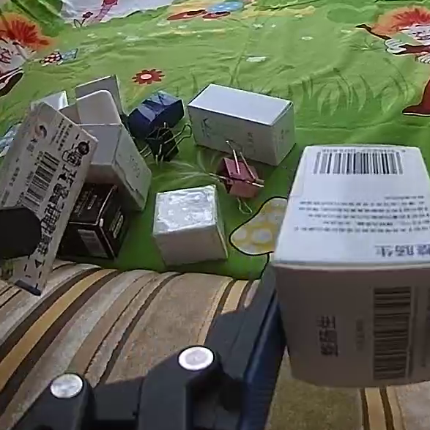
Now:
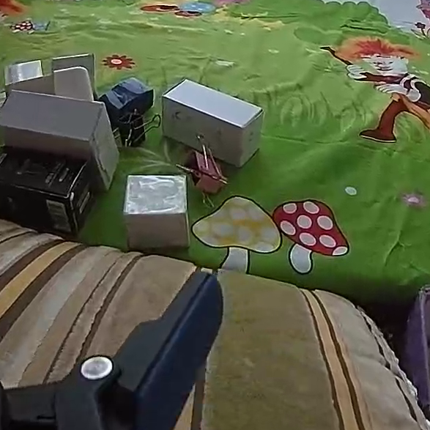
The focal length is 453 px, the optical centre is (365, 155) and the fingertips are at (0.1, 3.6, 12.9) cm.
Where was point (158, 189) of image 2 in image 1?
[187, 203]
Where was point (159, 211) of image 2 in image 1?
[189, 226]
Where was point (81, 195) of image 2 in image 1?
[113, 219]
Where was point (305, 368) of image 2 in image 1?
[335, 394]
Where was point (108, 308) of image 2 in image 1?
[125, 343]
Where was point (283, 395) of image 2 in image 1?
[306, 428]
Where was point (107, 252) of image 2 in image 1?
[138, 277]
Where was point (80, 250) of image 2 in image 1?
[111, 278]
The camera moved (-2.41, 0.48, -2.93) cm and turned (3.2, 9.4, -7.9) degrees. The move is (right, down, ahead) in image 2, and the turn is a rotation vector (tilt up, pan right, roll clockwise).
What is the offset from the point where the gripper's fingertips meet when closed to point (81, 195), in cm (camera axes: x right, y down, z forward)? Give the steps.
Match in image 1: (113, 219)
Lens distortion: too large to triangulate
Depth by eye ~ 27.1 cm
Right of the camera ~ -19.9 cm
Down from the camera ~ 2.8 cm
Offset = (right, down, depth) - fingertips = (-19.9, 2.8, 27.1) - (0.1, 3.6, 12.9) = (-20.0, -0.8, 14.2) cm
Between the fingers? no
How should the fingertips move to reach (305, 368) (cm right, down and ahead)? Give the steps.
Match in image 1: (335, 394)
Lens distortion: large, but it mostly cancels out here
Corrected for the turn = (335, 394) rotated by (-3.2, -9.4, 7.9) degrees = (220, 423)
Shift in x = 220 - 305 = -85 px
Pixels from centre = 220 - 365 = -145 px
Depth = (focal length * move right - pixels from centre * move ahead) / shift = (453 * (-2.41) - (-145) * (-2.93)) / (-85) = (-1091.73 - 424.85) / (-85) = -1516.58 / (-85) = 17.8 cm
Right of the camera ~ -2.6 cm
Down from the camera ~ 9.1 cm
Offset = (right, down, depth) - fingertips = (-2.6, 9.1, 17.8) - (0.1, 3.6, 12.9) = (-2.7, 5.5, 4.9) cm
Between the fingers? no
